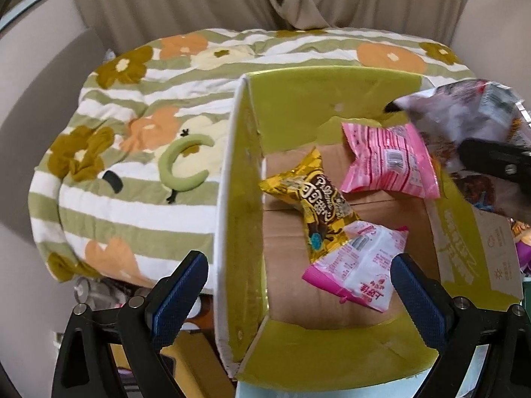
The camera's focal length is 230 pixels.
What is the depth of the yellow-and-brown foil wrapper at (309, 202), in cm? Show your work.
Actual size ≈ 10.3 cm
Endpoints: (289, 170), (338, 248)
Size in pixels = sqrt((338 - 289)^2 + (248 - 170)^2) = 92 px
Distance = focal length * actual size / size in pixels = 230 * 10.3 / 92 = 25.8 cm
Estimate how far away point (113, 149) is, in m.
0.594
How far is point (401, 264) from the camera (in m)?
0.100
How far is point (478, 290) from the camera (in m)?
0.178
